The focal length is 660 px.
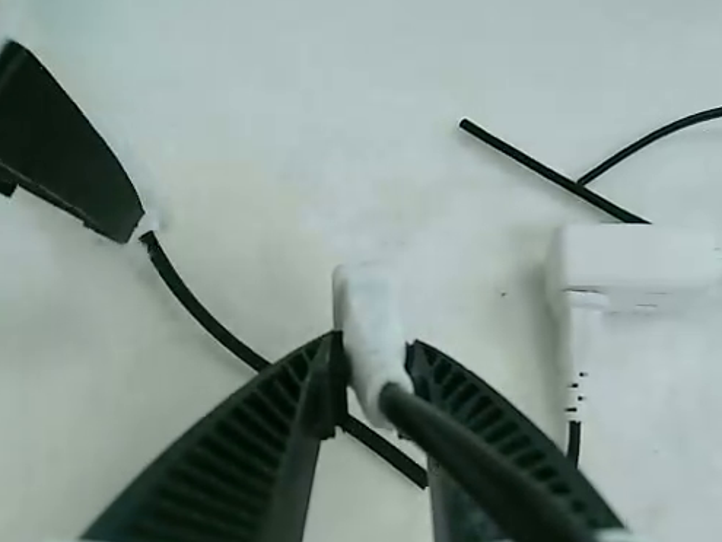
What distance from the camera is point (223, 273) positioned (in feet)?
0.807

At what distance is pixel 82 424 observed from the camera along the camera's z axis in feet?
0.724

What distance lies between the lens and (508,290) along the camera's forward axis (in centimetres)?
23.0

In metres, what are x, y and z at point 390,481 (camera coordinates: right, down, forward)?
(0.009, 0.065, 0.203)

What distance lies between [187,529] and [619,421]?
15.8cm

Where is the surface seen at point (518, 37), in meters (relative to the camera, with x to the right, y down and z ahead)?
(0.070, -0.104, 0.293)

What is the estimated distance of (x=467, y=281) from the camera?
9.20 inches

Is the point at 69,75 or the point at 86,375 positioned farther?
the point at 69,75

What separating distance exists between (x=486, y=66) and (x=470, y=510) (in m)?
0.235

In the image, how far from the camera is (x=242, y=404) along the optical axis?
11.0 centimetres

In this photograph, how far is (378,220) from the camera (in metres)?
0.250

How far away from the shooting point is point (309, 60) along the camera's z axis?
0.297 metres

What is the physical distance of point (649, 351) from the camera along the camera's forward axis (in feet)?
0.704

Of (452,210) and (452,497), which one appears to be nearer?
(452,497)

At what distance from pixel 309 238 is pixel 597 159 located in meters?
0.116

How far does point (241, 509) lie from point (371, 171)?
18.8 centimetres

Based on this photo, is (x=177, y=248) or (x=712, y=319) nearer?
(x=712, y=319)

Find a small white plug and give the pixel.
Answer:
(368, 311)
